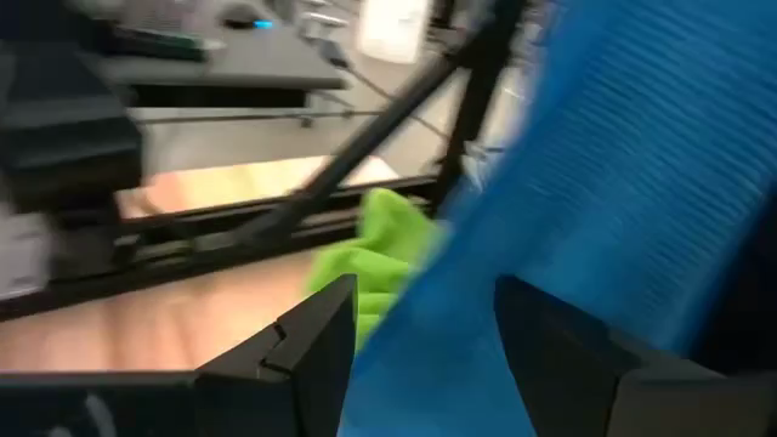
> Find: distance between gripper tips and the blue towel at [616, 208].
5.1 centimeters
